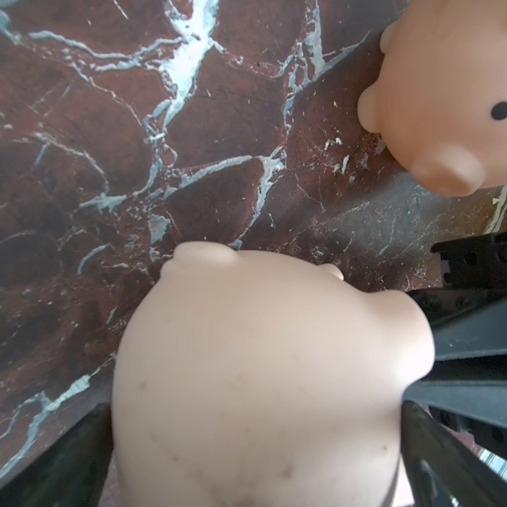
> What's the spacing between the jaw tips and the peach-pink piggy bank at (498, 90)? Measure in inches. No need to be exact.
6 in.
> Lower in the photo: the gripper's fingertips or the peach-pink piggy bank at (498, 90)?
The gripper's fingertips.
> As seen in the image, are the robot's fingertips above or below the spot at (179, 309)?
Below.
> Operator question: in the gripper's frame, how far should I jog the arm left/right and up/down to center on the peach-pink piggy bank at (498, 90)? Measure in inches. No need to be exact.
4 in to the right, then 4 in up.
